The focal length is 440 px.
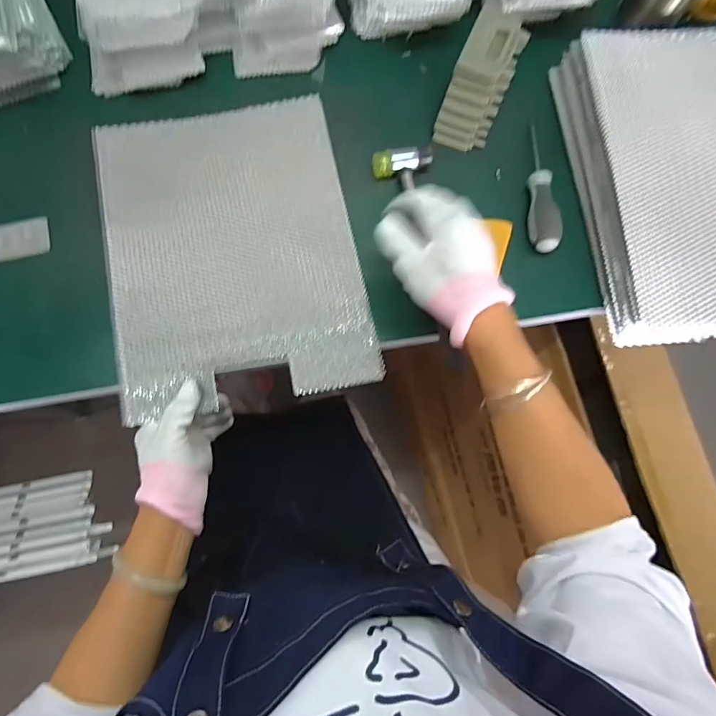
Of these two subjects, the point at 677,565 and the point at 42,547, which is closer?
the point at 42,547

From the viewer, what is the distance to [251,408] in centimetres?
77.2

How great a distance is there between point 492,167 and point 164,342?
400 mm

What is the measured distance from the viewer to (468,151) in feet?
1.66

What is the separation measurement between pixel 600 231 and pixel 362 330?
0.26 metres

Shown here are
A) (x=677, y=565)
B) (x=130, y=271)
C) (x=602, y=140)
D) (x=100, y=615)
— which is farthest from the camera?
(x=677, y=565)

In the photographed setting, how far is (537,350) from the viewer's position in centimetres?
54.9

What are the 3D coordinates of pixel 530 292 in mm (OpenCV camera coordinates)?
(179, -71, 487)

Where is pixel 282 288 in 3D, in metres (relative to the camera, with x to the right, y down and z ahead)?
(-0.079, -0.072, 0.447)

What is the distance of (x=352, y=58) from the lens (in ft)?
1.73

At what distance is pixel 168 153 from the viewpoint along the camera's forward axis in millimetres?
459

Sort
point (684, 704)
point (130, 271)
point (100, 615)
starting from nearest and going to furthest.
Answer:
point (684, 704) → point (100, 615) → point (130, 271)

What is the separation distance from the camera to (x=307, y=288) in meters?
0.45

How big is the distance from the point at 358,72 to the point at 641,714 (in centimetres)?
60.7

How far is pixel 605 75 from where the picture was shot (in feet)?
1.59

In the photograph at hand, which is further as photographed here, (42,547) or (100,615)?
(42,547)

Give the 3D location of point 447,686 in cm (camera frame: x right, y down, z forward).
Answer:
(4.7, 17.9, 24.3)

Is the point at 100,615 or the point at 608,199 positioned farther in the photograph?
the point at 608,199

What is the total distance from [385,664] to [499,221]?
1.380ft

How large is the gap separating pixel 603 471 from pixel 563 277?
0.22 meters

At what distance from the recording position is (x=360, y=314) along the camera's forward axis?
44.1 cm

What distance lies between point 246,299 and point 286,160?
165mm

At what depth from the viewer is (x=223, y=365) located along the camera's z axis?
423mm
